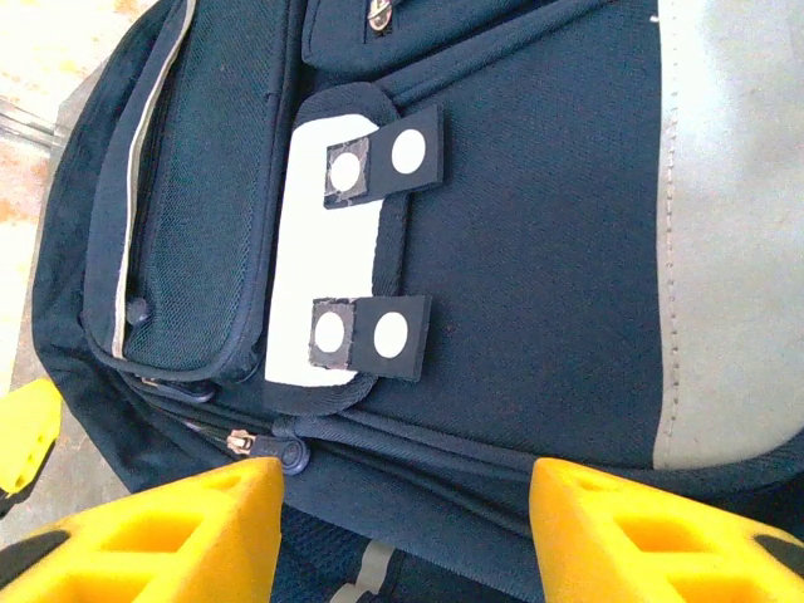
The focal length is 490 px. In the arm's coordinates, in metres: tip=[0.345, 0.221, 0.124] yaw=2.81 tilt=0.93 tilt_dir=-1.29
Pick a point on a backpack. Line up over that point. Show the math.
Backpack: at (289, 175)
Going straight down, the gripper lands at: (505, 469)
Gap right in the image ≈ -0.093 m
Gap up in the image ≈ 0.113 m
Image right, in the arm's axes = (cos(yaw), sin(yaw)) = (cos(2.81), sin(2.81)) = (-0.946, 0.326)
Image up, in the arm's axes = (-sin(yaw), cos(yaw)) = (-0.326, -0.946)
Move = gap right · image right + gap up · image up = -0.093 · (-0.946, 0.326) + 0.113 · (-0.326, -0.946) = (0.051, -0.137) m
Goal = tip + move = (0.345, 0.221) + (0.051, -0.137) = (0.396, 0.084) m
Length of the move = √(0.051² + (-0.137)²) = 0.146 m
Lined up already (within 0.02 m)? 0.146 ≥ 0.02, so no
